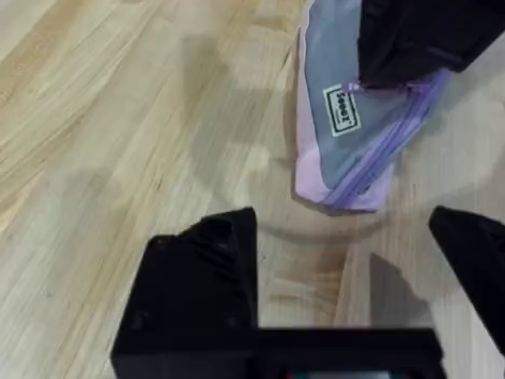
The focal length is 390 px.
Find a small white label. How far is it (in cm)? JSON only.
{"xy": [340, 105], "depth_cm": 27.4}
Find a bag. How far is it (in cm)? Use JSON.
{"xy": [357, 122], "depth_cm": 26.3}
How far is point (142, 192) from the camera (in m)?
0.286
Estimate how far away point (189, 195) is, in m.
0.288
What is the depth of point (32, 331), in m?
0.234
